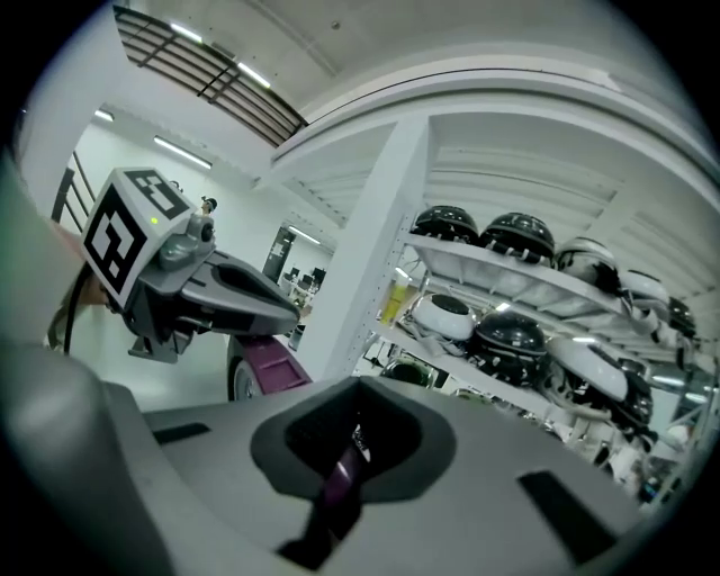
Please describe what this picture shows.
A fisheye view shows a grey gripper in the foreground, a second grey device bearing a cube with black-and-white markers on the left, and white shelves holding rounded black and white objects on the right, all inside a bright white room.
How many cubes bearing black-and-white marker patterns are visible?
One cube.
depth of the point seen at <267, 363>
0.119 metres.
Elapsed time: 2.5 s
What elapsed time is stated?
2.5 seconds.
